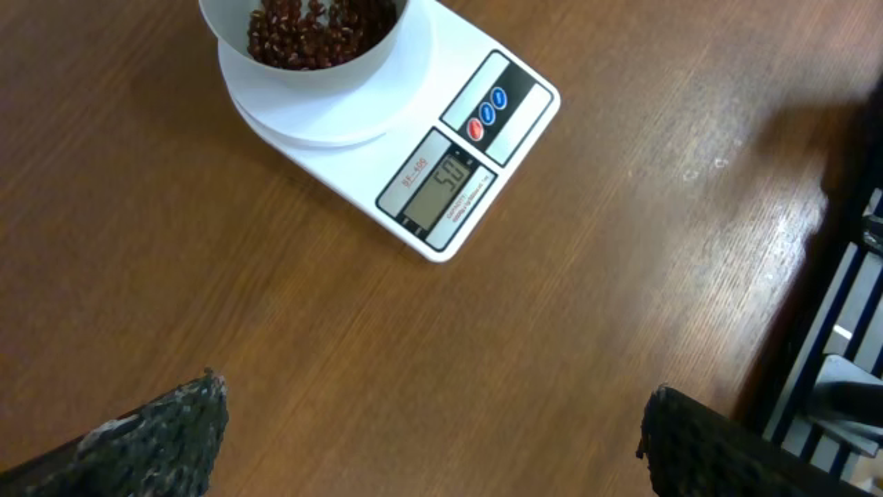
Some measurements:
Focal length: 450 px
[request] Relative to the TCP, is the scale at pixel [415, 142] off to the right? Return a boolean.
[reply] False
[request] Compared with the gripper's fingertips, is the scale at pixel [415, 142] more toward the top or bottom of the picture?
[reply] Top
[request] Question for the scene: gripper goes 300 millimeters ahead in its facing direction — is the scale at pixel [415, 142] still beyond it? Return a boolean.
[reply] False
